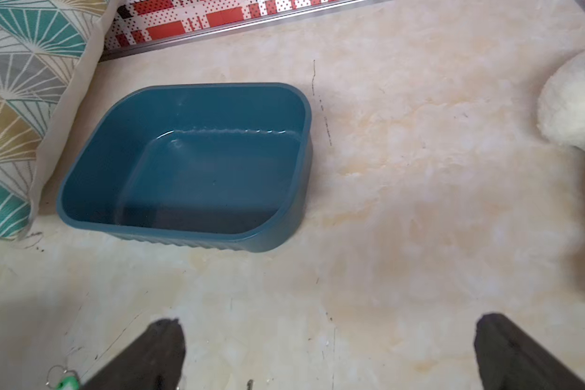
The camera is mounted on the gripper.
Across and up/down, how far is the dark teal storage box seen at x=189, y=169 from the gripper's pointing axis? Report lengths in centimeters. 16.7 cm left / 9.0 cm down
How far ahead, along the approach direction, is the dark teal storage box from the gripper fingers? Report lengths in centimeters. 27.2 cm
